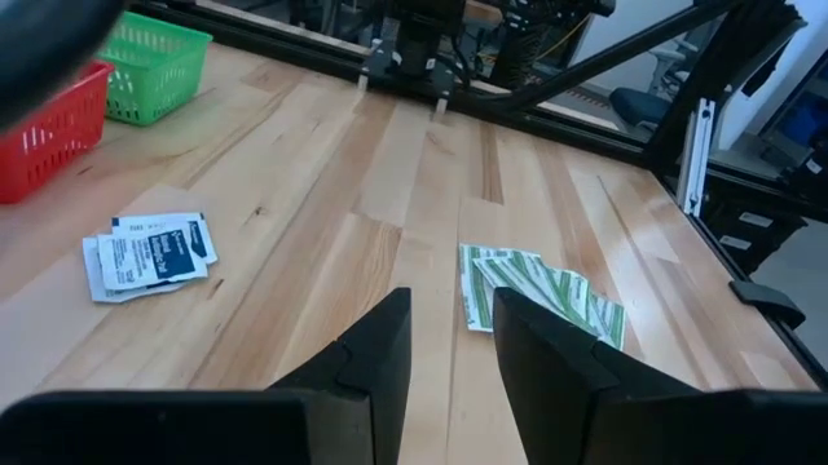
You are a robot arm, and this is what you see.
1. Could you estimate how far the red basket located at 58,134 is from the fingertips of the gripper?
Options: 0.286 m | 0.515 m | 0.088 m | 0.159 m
0.286 m
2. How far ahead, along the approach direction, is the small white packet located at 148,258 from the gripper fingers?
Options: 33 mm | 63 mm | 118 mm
118 mm
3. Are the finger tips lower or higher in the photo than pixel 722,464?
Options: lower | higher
higher
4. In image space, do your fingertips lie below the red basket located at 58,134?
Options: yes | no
yes
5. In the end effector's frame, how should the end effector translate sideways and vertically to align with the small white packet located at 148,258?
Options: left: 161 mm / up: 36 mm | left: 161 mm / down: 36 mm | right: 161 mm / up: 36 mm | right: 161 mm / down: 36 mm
left: 161 mm / down: 36 mm
